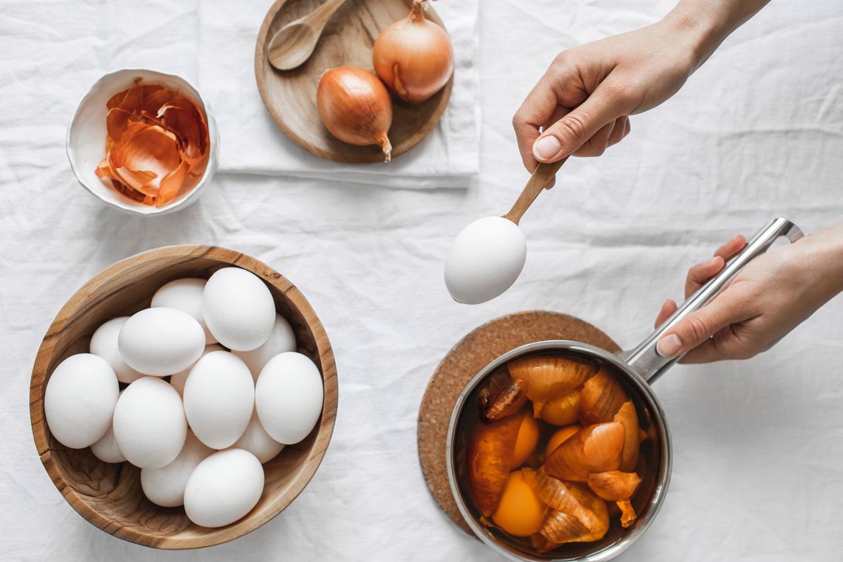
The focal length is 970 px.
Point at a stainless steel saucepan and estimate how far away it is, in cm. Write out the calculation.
Position in the image: (645, 401)
Endpoints: (483, 540), (789, 221)
Size in the image = √((789 − 483)² + (540 − 221)²) = 442 px
Real size ≈ 29.4 cm
Distance from the camera = focal length × real size / size in the image = 970 × 29.4 / 442 = 64.5 cm
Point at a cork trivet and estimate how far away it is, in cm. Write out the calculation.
Position in the image: (470, 366)
Endpoints: (420, 460), (544, 312)
Size in the image = √((544 − 420)² + (460 − 312)²) = 193 px
Real size ≈ 14.1 cm
Distance from the camera = focal length × real size / size in the image = 970 × 14.1 / 193 = 70.9 cm
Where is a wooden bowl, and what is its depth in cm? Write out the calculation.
Position in the image: (123, 481)
Endpoints: (143, 544), (199, 246)
Size in the image = √((199 − 143)² + (544 − 246)²) = 303 px
Real size ≈ 19.3 cm
Distance from the camera = focal length × real size / size in the image = 970 × 19.3 / 303 = 61.8 cm
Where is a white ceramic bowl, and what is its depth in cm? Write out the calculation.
Position in the image: (96, 134)
Endpoints: (74, 116), (213, 176)
Size in the image = √((213 − 74)² + (176 − 116)²) = 151 px
Real size ≈ 10.4 cm
Distance from the camera = focal length × real size / size in the image = 970 × 10.4 / 151 = 66.8 cm
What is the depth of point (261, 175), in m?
0.720
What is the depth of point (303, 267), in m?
0.720
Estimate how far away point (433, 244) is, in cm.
72.7
